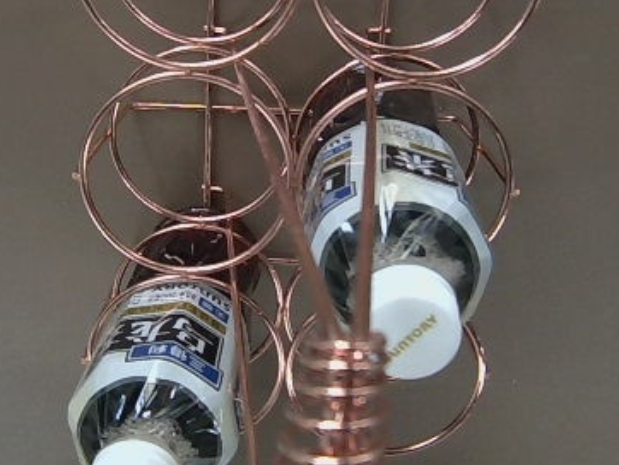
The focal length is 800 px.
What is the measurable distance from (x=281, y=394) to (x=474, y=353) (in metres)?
0.12

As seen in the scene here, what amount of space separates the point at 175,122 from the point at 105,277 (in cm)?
10.6

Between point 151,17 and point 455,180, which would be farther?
point 151,17

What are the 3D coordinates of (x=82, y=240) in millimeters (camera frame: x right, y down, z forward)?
(-131, 5, 455)

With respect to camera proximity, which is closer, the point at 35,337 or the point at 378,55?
the point at 378,55

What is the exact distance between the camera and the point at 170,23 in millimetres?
407

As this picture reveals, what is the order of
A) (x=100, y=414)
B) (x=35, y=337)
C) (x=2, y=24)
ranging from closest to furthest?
(x=100, y=414) → (x=2, y=24) → (x=35, y=337)

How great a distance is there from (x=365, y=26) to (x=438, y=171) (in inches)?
5.55

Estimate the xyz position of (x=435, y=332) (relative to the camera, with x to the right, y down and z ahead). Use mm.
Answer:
(40, 32, 262)

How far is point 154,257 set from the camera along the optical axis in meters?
0.40

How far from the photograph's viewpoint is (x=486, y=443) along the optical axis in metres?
0.52

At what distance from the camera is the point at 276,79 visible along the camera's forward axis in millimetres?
422

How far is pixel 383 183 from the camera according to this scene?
29.0 centimetres

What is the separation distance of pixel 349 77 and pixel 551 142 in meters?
0.12

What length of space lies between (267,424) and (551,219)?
21.3 cm

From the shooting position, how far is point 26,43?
40.7 cm

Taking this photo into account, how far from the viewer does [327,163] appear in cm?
33.2

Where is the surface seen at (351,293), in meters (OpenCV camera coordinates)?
(0.014, 0.021, 0.276)

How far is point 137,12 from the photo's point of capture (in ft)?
1.20

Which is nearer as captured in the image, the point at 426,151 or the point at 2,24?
the point at 426,151

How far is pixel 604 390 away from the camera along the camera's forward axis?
1.678 feet

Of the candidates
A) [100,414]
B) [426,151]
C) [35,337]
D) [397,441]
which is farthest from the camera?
[397,441]

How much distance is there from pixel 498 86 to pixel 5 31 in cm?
26.3
